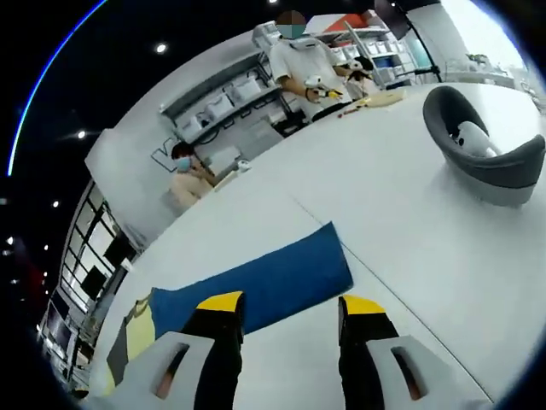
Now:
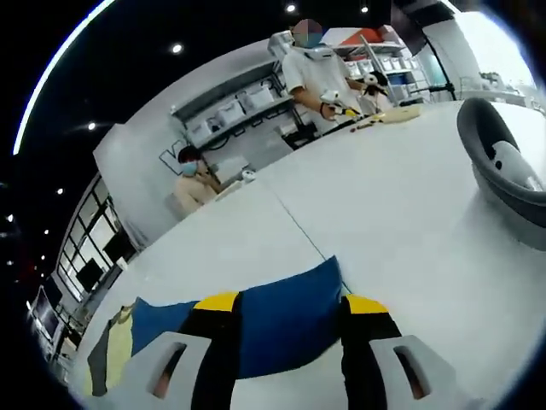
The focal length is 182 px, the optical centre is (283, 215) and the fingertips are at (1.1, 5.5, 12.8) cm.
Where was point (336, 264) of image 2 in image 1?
[333, 228]
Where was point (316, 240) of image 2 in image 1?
[314, 211]
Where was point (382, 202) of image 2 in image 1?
[366, 177]
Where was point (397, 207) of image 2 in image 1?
[379, 181]
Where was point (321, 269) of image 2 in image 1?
[321, 233]
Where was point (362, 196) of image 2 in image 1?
[349, 173]
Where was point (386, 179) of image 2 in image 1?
[369, 158]
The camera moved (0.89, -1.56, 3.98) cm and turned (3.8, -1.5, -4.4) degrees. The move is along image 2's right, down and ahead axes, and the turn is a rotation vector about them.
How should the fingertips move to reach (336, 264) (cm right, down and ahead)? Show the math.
Same point in image 1: (333, 228)
Lens distortion: too large to triangulate
Estimated depth ≈ 16.1 cm
Right of the camera ≈ 4.9 cm
Down from the camera ≈ 4.6 cm
Offset = (right, down, depth) - fingertips = (4.9, 4.6, 16.1) - (1.1, 5.5, 12.8) = (3.8, -0.9, 3.3) cm
Between the fingers? no
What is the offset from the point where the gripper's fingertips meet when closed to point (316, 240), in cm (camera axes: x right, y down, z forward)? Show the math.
Same point in image 1: (314, 211)
Lens distortion: too large to triangulate
Estimated depth ≈ 21.3 cm
Right of the camera ≈ 4.0 cm
Down from the camera ≈ 3.0 cm
Offset = (right, down, depth) - fingertips = (4.0, 3.0, 21.3) - (1.1, 5.5, 12.8) = (2.9, -2.5, 8.5) cm
Between the fingers? no
